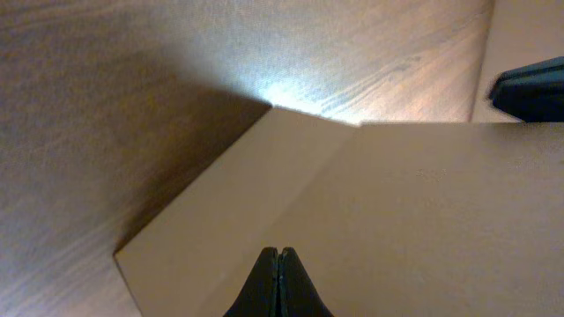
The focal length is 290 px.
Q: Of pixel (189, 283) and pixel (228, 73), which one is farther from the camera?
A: Pixel (228, 73)
